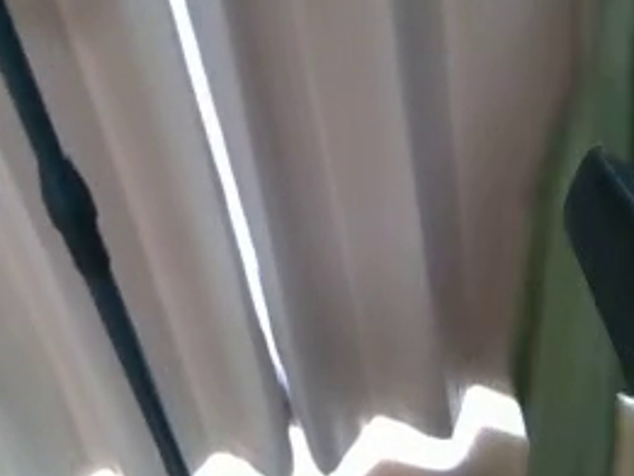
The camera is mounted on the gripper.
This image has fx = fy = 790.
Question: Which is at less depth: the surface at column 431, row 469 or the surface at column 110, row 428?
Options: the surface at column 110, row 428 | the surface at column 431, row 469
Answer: the surface at column 110, row 428

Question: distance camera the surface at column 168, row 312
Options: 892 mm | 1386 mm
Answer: 892 mm

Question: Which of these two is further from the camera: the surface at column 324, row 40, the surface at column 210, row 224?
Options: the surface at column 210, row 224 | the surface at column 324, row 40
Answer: the surface at column 210, row 224

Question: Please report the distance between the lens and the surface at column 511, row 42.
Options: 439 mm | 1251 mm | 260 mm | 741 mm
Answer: 741 mm

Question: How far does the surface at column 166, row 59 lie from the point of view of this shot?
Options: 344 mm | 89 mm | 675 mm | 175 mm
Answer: 675 mm

